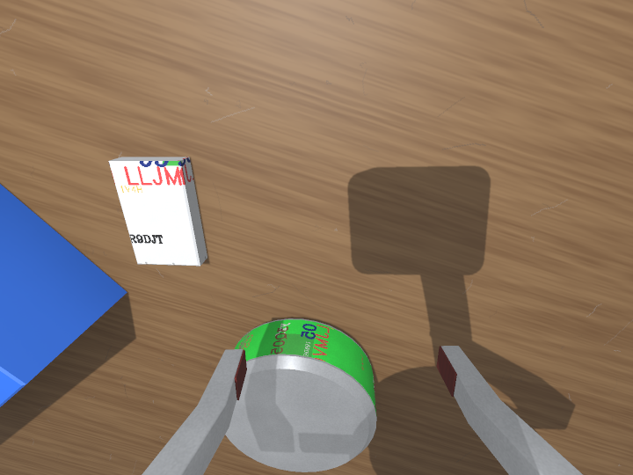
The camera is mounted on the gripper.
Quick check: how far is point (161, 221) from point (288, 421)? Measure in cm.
11.7 centimetres
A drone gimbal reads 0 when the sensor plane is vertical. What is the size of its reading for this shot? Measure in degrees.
65°
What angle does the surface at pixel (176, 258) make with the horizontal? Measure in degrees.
0°
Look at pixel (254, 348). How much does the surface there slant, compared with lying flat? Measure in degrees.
90°
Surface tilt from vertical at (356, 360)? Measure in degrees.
0°
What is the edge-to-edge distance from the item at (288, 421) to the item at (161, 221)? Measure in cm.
4.7 centimetres
